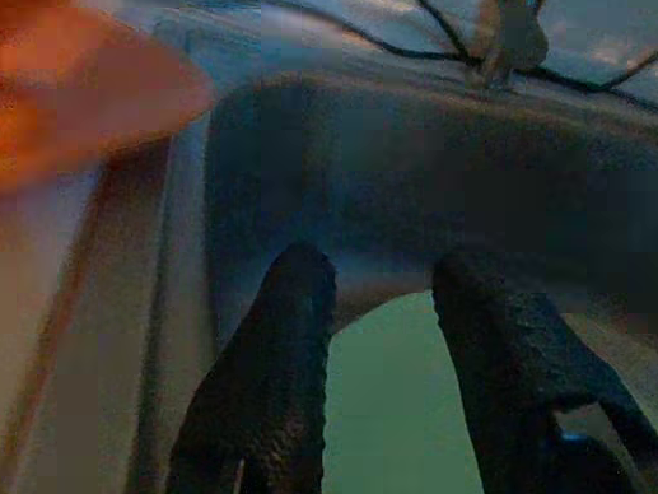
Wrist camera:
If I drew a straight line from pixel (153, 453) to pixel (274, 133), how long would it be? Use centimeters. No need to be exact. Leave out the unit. 26
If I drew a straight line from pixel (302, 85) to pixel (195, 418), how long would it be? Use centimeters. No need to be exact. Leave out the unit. 31
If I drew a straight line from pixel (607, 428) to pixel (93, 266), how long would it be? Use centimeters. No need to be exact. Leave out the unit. 14
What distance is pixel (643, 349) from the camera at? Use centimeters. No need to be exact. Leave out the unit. 49
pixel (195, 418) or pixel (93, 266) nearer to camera pixel (195, 418)
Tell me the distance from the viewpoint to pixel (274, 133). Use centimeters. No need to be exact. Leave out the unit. 34
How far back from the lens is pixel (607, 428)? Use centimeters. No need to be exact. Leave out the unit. 6
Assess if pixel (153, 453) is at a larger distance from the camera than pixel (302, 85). No.
